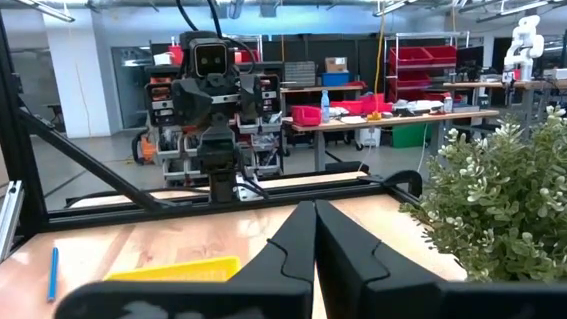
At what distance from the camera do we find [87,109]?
16.000ft

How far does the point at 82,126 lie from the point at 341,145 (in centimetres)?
397.7

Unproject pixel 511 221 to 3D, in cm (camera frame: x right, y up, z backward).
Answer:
(18.0, -4.9, -25.4)

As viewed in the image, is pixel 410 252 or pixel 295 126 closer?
pixel 410 252

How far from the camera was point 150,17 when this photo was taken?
191.46 inches

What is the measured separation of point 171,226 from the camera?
611mm

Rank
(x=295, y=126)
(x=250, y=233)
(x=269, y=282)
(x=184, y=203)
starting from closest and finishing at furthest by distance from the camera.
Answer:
(x=269, y=282) → (x=250, y=233) → (x=184, y=203) → (x=295, y=126)

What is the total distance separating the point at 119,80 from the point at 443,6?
205.41 inches

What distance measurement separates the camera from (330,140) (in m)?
5.056

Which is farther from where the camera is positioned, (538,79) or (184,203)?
(538,79)

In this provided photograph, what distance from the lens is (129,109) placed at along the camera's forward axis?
5.067 m

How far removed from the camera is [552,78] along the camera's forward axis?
322.1 centimetres

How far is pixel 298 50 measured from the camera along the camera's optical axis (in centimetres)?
454.3

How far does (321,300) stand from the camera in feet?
1.284

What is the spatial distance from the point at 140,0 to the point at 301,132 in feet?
12.665

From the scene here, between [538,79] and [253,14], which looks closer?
[538,79]

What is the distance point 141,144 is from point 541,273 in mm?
4023

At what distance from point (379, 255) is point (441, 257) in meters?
0.473

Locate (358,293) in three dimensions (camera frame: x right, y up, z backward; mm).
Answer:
(14, -26, -62)

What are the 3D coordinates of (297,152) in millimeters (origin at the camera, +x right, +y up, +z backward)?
(168, 85, -3920)

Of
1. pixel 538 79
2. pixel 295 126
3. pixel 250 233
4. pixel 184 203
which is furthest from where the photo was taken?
pixel 538 79

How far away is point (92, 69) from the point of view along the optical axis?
4.783 metres

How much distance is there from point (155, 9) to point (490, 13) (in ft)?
17.182
